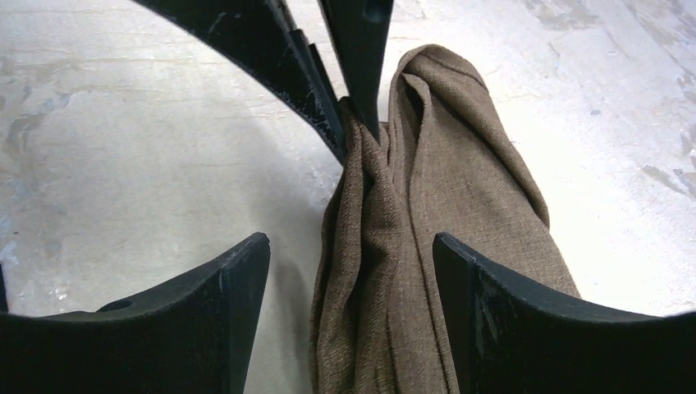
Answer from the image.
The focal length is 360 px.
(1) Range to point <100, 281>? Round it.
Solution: The depth is 0.15 m.
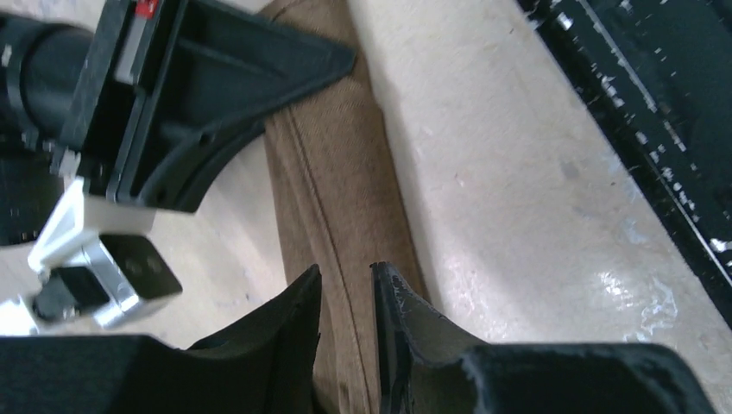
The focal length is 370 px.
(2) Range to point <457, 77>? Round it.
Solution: The depth is 0.18 m.
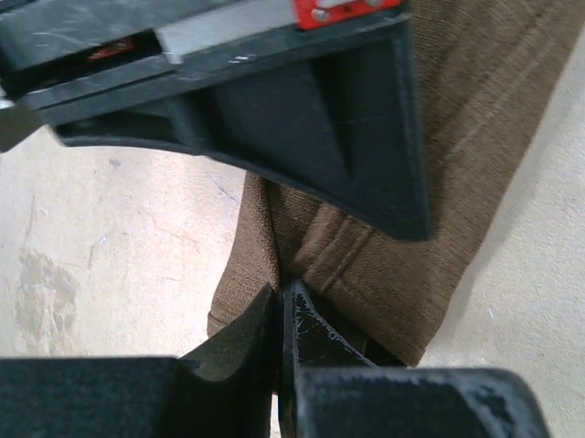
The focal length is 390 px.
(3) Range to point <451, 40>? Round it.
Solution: The depth is 0.13 m.
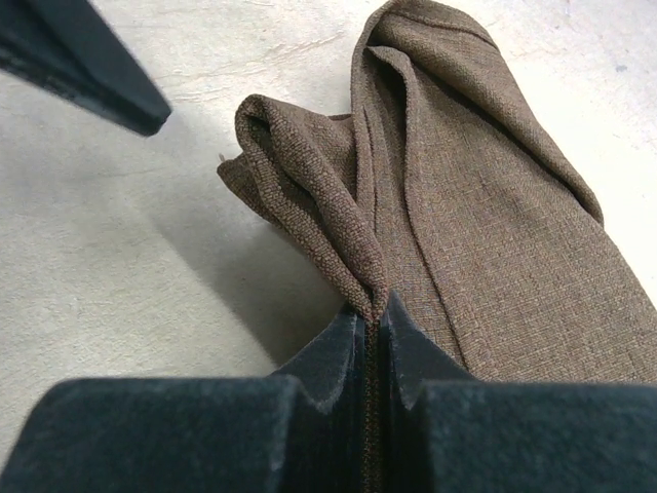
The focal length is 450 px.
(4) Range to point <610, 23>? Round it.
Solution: The depth is 0.28 m.
